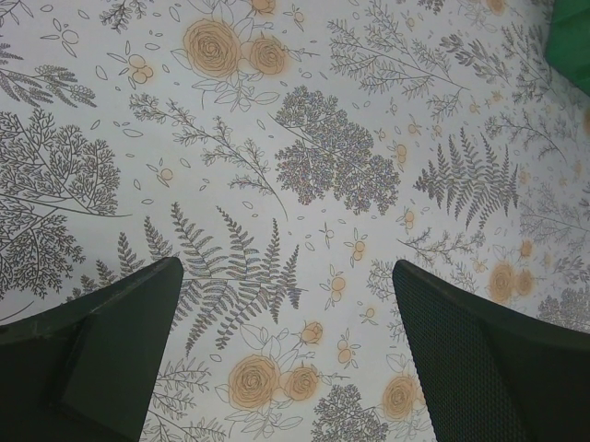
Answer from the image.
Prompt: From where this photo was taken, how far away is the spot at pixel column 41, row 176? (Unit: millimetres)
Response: roughly 203 millimetres

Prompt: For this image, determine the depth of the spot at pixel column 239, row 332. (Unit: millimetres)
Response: roughly 257 millimetres

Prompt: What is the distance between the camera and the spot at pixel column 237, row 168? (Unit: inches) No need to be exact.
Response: roughly 10 inches

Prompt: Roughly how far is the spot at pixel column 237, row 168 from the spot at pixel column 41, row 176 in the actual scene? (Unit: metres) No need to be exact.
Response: roughly 0.12 metres

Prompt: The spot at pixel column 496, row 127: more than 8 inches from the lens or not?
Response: yes

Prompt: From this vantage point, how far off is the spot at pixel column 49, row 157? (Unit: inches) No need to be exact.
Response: roughly 8 inches

